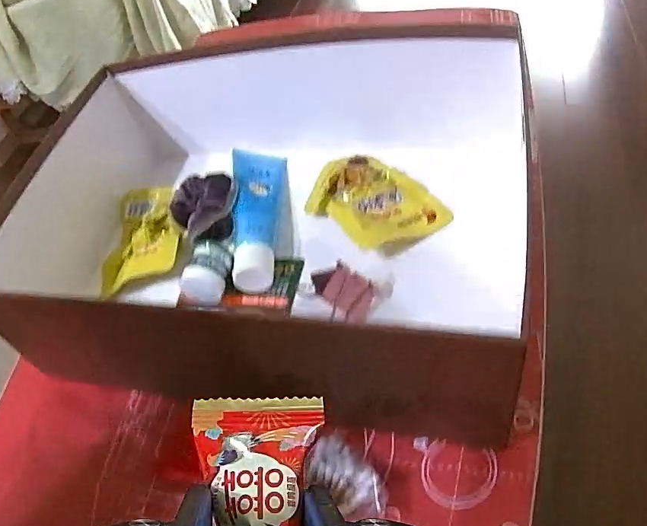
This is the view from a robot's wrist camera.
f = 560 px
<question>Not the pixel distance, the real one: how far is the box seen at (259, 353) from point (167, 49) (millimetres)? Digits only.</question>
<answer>1410</answer>
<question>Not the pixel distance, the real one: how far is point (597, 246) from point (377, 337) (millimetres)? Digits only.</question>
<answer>1160</answer>
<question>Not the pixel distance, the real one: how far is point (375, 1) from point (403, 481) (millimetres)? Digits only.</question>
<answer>2168</answer>
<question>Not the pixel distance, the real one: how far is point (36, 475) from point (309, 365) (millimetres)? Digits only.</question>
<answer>236</answer>
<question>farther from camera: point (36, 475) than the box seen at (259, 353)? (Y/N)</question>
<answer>Y.</answer>
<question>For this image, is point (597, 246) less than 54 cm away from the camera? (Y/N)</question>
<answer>N.</answer>
